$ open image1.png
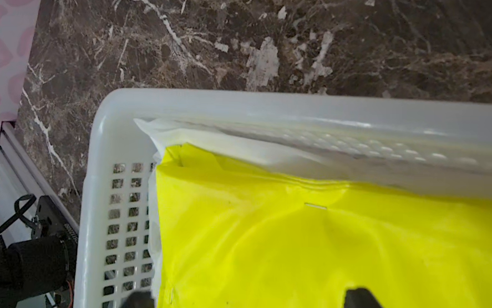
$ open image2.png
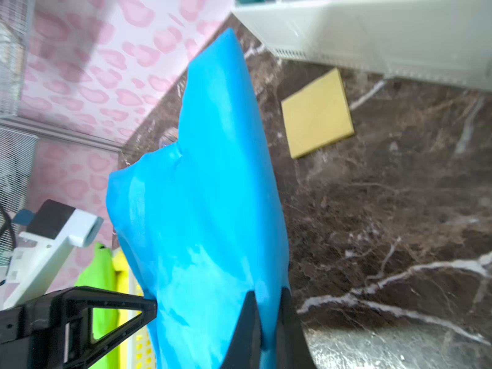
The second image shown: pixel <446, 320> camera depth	14.5 cm
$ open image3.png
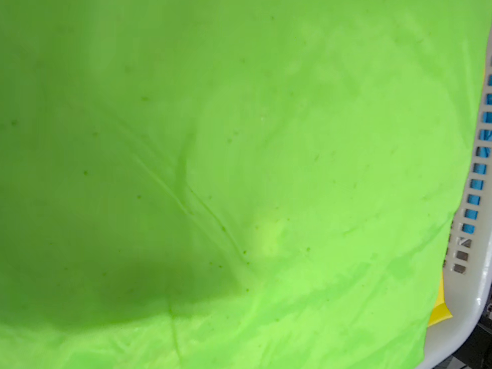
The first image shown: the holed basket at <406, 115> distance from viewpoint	12.9 cm
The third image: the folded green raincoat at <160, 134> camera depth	8.9 cm
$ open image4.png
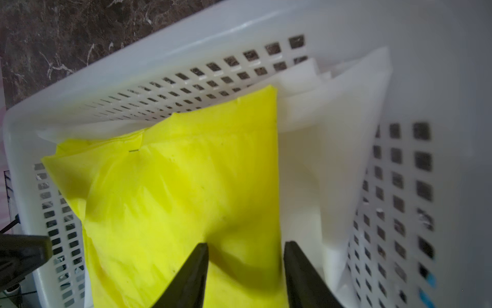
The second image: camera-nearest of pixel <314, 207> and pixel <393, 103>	pixel <393, 103>
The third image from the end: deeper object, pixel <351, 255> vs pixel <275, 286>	pixel <351, 255>
